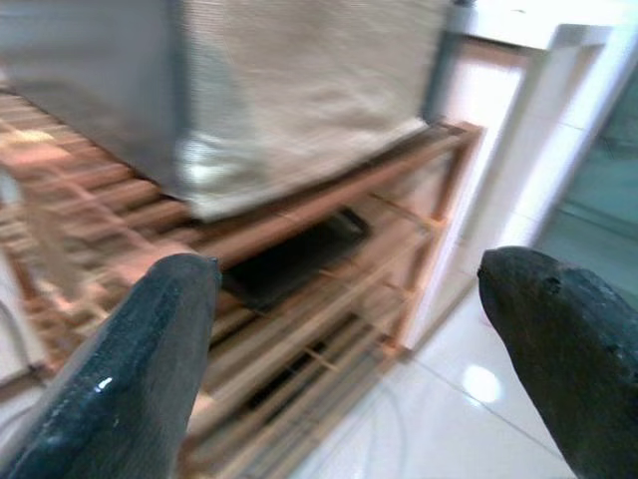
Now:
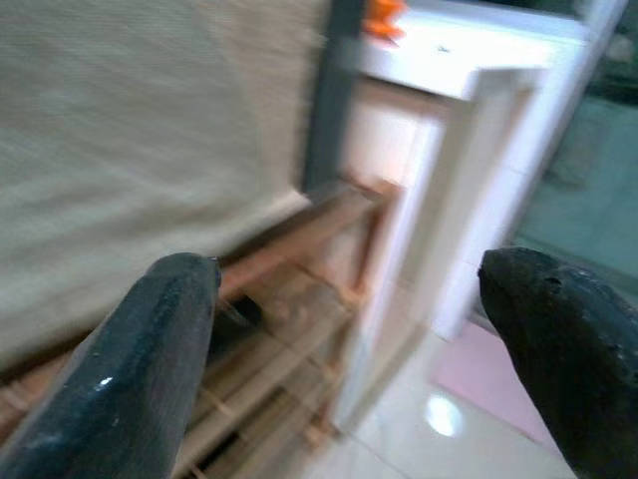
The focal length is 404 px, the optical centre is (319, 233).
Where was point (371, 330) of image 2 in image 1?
[444, 258]
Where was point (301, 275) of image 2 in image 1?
[387, 209]
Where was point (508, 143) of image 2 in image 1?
[569, 103]
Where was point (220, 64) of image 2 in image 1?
[399, 16]
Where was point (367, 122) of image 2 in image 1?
[457, 74]
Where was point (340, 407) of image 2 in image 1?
[410, 328]
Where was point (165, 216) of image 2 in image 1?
[357, 118]
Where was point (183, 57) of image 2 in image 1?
[385, 10]
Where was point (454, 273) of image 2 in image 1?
[508, 226]
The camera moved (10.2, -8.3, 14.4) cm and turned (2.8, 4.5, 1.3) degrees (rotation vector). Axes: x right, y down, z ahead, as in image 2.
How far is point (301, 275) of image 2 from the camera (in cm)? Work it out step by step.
Match in image 1: (387, 209)
Lens distortion: small
Corrected for the turn = (387, 209) rotated by (-2.8, -4.5, -1.3) degrees = (354, 228)
Disparity in x = 354 - 301 = 53 px
Pixels from centre = 354 - 319 = 35 px
Depth = (focal length * move right - pixels from centre * move ahead) / disparity = (404 * 10.2 - 35 * 14.4) / 53 = (4120.8 - 504) / 53 = 3616.8 / 53 = 68.2 cm
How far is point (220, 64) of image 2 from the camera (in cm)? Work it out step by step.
Match in image 1: (399, 16)
Lens distortion: small
Corrected for the turn = (399, 16) rotated by (-2.8, -4.5, -1.3) degrees = (360, 42)
Disparity in x = 360 - 220 = 140 px
Pixels from centre = 360 - 319 = 41 px
Depth = (focal length * move right - pixels from centre * move ahead) / disparity = (404 * 10.2 - 41 * 14.4) / 140 = (4120.8 - 590.4) / 140 = 3530.4 / 140 = 25.2 cm
